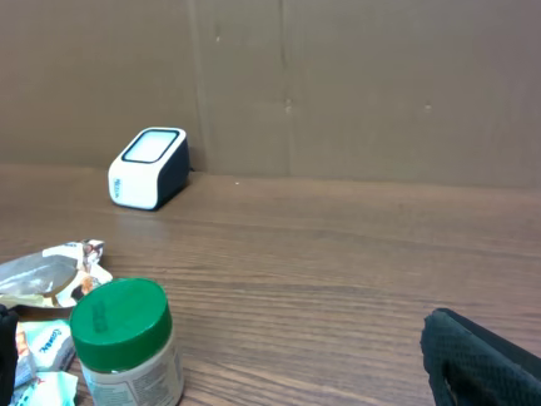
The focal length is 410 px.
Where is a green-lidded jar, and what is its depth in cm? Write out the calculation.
Pixel: (123, 332)
Edges: (79, 357), (173, 336)
Span in the image = √((173 - 79)² + (357 - 336)²) = 96 px
Actual span ≈ 6.1 cm
Depth = focal length × actual span / span in the image = 410 × 6.1 / 96 = 26.1 cm
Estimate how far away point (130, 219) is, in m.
0.574
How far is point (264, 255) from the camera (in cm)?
46.2
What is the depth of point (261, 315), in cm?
37.5
